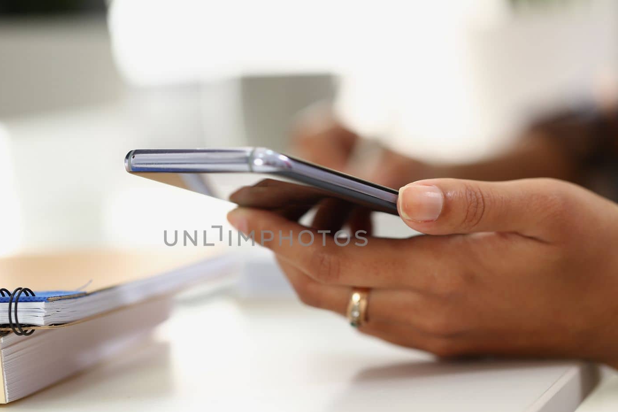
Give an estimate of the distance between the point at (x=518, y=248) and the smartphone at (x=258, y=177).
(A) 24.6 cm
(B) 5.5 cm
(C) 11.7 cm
C
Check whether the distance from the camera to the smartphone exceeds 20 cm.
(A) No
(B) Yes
B
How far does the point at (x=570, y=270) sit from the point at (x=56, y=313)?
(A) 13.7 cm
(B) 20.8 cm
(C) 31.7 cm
B
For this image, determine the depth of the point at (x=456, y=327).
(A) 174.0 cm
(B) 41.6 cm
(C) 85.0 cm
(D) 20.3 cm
B
